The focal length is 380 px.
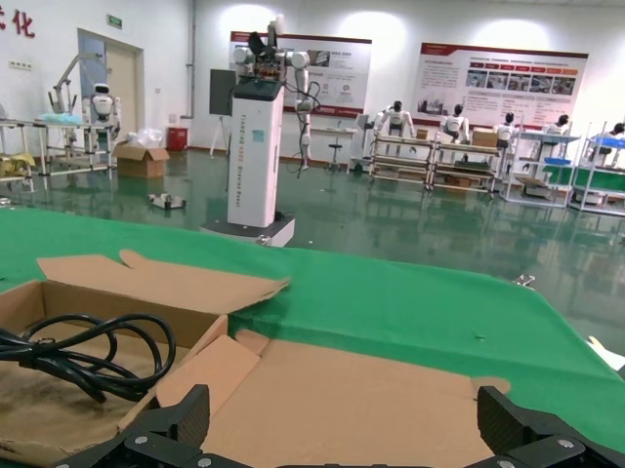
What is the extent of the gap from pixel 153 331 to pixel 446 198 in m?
5.663

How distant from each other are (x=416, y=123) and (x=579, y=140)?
8.166 feet

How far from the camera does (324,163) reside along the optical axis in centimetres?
698.5

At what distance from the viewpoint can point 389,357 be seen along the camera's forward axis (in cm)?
47.0

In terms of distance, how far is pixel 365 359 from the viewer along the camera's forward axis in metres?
0.458

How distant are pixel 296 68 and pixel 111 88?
4.603 metres

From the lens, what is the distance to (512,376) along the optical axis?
456 millimetres

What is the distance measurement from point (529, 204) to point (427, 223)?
2.589 meters

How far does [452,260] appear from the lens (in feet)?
10.657

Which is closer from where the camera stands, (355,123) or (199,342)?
(199,342)

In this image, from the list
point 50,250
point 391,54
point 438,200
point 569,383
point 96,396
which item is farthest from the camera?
point 391,54

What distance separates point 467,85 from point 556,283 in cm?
435.6

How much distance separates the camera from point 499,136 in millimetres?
5968

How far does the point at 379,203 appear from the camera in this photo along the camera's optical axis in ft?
16.260

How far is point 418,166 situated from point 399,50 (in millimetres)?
1948

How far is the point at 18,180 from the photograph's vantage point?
4112 millimetres

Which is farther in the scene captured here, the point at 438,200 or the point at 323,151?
the point at 323,151

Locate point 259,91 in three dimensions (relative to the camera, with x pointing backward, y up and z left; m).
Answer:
(-2.446, 0.932, 0.355)

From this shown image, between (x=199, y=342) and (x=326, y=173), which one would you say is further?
(x=326, y=173)

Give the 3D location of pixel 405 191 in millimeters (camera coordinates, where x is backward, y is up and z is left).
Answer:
(-5827, 682, -1385)

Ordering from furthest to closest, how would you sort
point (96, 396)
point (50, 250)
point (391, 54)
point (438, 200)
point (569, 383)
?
point (391, 54) → point (438, 200) → point (50, 250) → point (569, 383) → point (96, 396)

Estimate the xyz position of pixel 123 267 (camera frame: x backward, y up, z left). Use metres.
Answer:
(-0.613, -0.050, 0.308)

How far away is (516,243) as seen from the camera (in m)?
3.877
